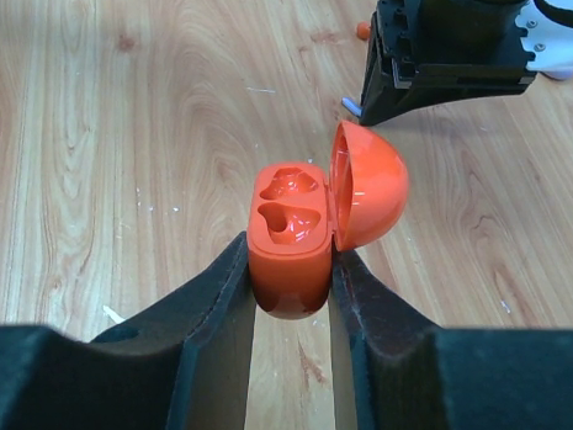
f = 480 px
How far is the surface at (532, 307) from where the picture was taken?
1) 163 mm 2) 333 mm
2
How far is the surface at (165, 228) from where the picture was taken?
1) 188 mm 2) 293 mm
2
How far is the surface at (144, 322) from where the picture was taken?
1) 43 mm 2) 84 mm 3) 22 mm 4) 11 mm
2
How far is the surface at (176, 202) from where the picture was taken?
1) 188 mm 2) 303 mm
2
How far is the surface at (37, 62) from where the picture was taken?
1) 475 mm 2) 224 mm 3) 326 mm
3
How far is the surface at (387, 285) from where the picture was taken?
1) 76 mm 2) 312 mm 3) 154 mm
2
